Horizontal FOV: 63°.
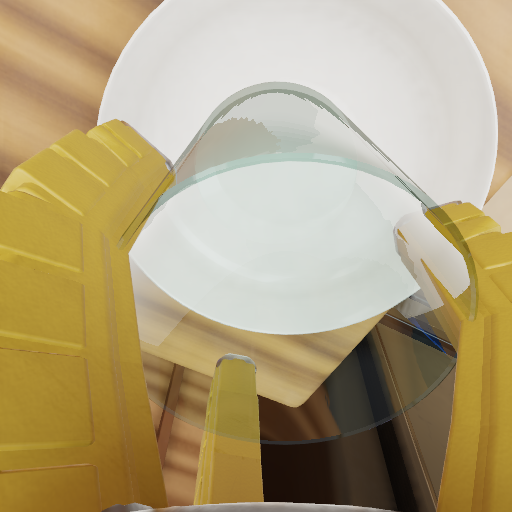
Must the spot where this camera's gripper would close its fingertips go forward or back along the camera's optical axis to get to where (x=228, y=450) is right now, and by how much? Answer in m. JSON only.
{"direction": "back", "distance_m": 0.019}

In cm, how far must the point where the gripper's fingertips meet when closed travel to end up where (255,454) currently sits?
5.6

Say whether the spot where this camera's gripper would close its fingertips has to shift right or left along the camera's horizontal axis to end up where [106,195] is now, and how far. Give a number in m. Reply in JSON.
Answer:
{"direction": "left", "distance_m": 0.033}

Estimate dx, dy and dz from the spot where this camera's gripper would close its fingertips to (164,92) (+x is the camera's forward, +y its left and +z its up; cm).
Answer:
(7.5, 5.0, 8.6)

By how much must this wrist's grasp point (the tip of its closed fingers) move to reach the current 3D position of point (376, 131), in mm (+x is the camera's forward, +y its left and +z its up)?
(92, -62, 72)

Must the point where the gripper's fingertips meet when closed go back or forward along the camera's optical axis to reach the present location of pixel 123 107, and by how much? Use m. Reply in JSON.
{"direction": "forward", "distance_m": 0.059}

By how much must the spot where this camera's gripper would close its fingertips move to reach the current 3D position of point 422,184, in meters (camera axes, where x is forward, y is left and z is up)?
(0.098, -0.090, 0.044)

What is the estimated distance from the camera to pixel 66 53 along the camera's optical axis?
21.9 cm

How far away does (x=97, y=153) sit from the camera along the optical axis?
8.8cm

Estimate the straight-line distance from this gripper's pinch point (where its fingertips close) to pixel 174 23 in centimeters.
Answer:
11.6

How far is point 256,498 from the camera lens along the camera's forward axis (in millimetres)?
104

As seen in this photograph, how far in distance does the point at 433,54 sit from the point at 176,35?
11.5 centimetres

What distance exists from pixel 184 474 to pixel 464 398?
1.943ft

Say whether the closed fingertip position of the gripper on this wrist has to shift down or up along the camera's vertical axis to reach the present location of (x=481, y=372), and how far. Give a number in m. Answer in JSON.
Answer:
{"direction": "down", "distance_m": 0.017}

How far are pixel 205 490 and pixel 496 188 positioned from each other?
24.1 centimetres

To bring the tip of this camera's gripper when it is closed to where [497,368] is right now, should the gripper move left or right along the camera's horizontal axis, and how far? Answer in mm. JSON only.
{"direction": "right", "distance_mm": 38}

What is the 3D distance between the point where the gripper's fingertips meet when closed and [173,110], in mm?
124

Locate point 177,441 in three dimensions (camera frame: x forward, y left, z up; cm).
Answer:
(60.9, 11.5, -27.1)

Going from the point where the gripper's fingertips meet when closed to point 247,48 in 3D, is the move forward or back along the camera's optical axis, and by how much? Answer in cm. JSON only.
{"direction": "forward", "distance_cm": 6.8}

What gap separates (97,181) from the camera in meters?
0.083
